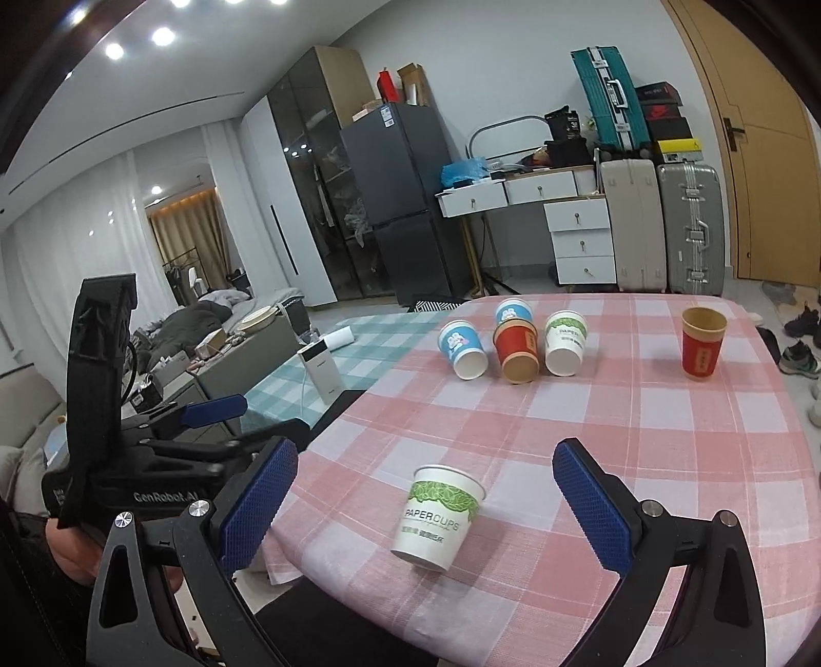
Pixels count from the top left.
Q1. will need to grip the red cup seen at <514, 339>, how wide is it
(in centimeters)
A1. 6.0 cm

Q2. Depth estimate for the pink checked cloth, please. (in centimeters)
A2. 20.4 cm

